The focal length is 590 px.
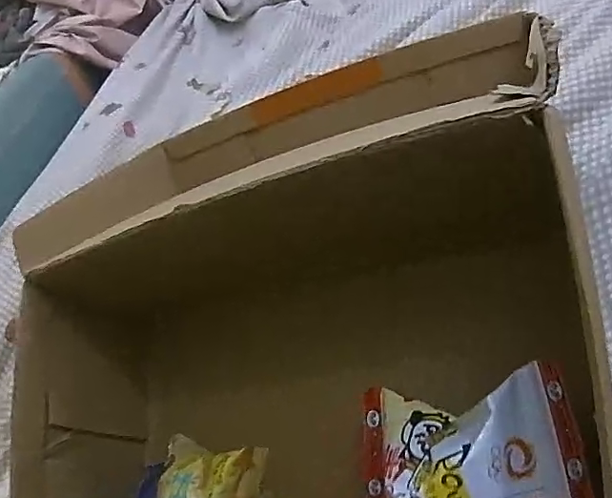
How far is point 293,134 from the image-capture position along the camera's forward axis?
1.351ft

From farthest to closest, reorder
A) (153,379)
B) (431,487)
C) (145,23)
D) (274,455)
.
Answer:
(145,23) > (153,379) > (274,455) > (431,487)

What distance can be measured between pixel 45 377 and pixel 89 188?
13.6cm

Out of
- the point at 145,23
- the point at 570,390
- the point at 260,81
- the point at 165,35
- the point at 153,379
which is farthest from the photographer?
the point at 145,23

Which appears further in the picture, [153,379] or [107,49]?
[107,49]

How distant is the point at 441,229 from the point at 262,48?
1.832 feet

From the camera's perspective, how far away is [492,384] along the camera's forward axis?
0.256m

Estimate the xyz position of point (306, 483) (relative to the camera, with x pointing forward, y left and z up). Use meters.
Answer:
(0.282, 0.000, -0.118)

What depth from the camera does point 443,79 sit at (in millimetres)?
362

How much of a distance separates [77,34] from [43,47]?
69mm

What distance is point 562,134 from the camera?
18.5 centimetres

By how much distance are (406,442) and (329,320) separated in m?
0.098

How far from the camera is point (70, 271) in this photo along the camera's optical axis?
11.76 inches

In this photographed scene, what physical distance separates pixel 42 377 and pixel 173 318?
9.8cm

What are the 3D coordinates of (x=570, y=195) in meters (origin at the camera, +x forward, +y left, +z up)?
(0.174, -0.083, 0.020)

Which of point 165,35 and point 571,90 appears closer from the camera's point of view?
point 571,90

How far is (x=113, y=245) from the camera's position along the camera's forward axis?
0.277m

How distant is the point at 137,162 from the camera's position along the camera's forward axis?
0.427 meters

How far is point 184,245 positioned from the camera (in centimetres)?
28.1

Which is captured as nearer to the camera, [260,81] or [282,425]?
[282,425]

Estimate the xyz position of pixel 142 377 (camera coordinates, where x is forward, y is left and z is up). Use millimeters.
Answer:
(363, 106, -81)

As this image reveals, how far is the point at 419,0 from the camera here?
0.659 metres

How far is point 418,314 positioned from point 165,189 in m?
0.241
